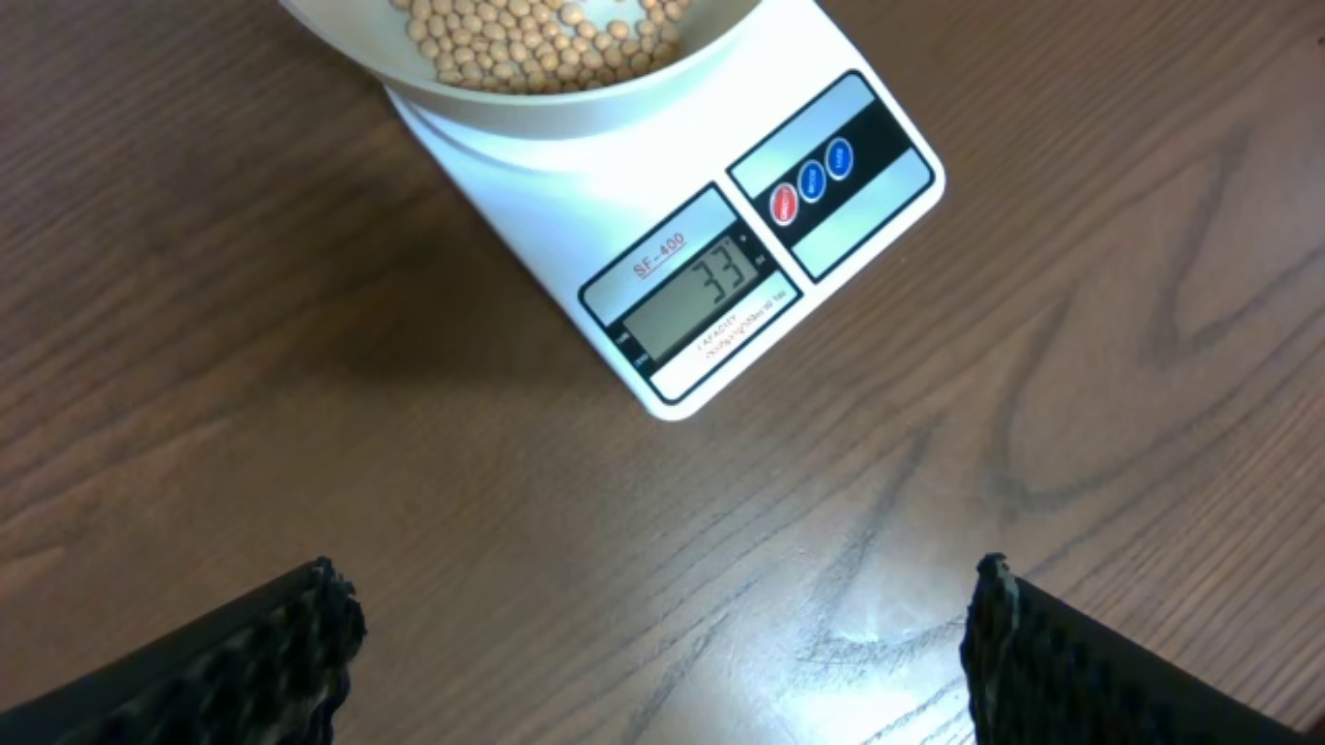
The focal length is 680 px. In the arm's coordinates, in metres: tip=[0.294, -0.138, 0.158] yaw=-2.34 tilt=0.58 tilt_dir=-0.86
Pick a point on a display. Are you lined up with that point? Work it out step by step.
Display: pixel (707, 286)
Spot straight below the gripper: (637, 513)
Gap right in the picture ≈ 0.024 m
Gap up in the picture ≈ 0.084 m
Picture right, in the arm's axes = (cos(yaw), sin(yaw)) = (cos(-2.34), sin(-2.34)) = (-0.696, -0.718)
Picture up, in the arm's axes = (-sin(yaw), cos(yaw)) = (0.718, -0.696)
Move = gap right · picture right + gap up · picture up = 0.024 · (-0.696, -0.718) + 0.084 · (0.718, -0.696) = (0.044, -0.076) m
Goal = tip + move = (0.294, -0.138) + (0.044, -0.076) = (0.338, -0.214) m
Distance to move = √(0.044² + (-0.076)²) = 0.088 m
Lined up (within 0.02 m)? 0.088 ≥ 0.02, so no
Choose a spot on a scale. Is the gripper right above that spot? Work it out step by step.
Scale: pixel (692, 224)
Spot straight below the gripper: (637, 513)
Gap right in the picture ≈ 0.018 m
Gap up in the picture ≈ 0.108 m
Picture right, in the arm's axes = (cos(yaw), sin(yaw)) = (cos(-2.34), sin(-2.34)) = (-0.696, -0.718)
Picture up, in the arm's axes = (-sin(yaw), cos(yaw)) = (0.718, -0.696)
Move = gap right · picture right + gap up · picture up = 0.018 · (-0.696, -0.718) + 0.108 · (0.718, -0.696) = (0.065, -0.088) m
Goal = tip + move = (0.294, -0.138) + (0.065, -0.088) = (0.359, -0.226) m
Distance to move = √(0.065² + (-0.088)²) = 0.109 m
Lined up (within 0.02 m)? 0.109 ≥ 0.02, so no
